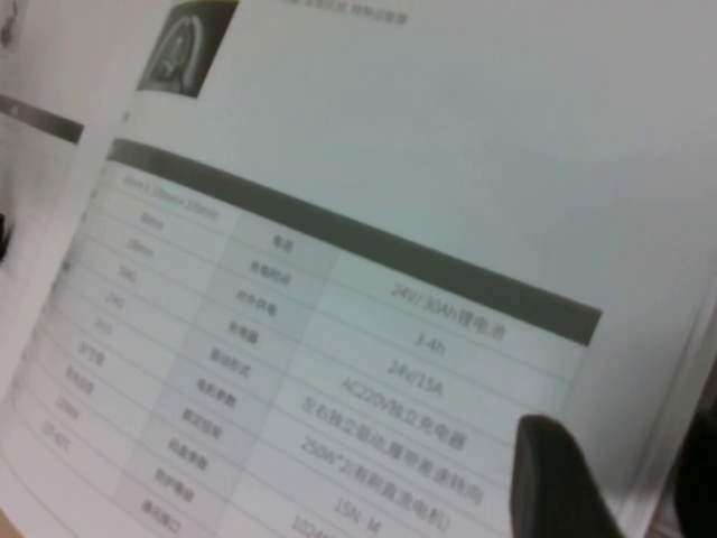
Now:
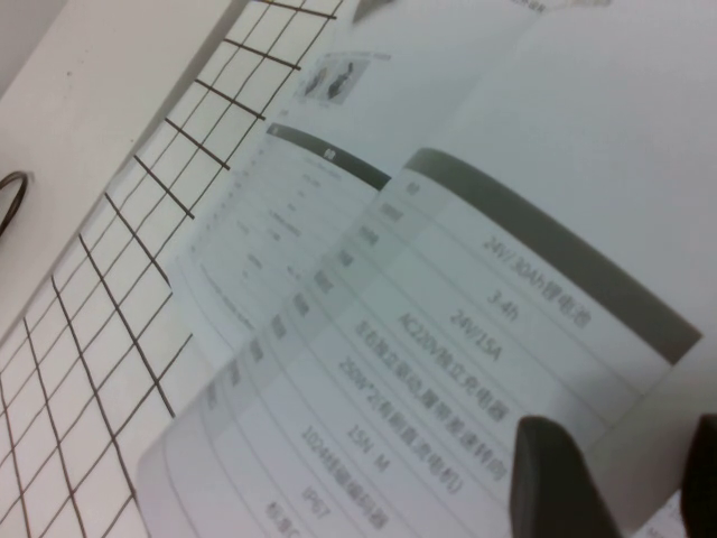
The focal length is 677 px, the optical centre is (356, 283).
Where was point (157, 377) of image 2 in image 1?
out of view
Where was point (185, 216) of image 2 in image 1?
out of view
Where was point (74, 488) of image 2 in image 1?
out of view
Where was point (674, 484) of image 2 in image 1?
on the gripper
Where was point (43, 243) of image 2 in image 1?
out of view
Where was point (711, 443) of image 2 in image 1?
on the gripper
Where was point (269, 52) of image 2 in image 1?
out of view
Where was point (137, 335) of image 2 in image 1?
out of view
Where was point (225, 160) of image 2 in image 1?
out of view
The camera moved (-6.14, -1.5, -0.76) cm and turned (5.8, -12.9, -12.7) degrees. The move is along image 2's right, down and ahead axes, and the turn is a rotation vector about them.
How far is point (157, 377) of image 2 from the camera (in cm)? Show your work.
Match in image 1: out of view, so can't triangulate
Depth ~ 41.9 cm
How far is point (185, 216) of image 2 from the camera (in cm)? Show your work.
Match in image 1: out of view, so can't triangulate
Depth ~ 50.1 cm
